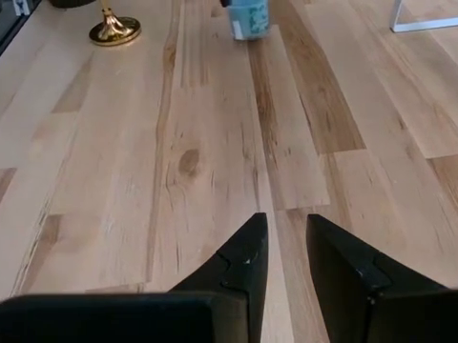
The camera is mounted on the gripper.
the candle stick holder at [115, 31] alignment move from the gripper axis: 20.6 cm to the left; 9.1 cm up
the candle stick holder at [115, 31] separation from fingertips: 41.6 cm
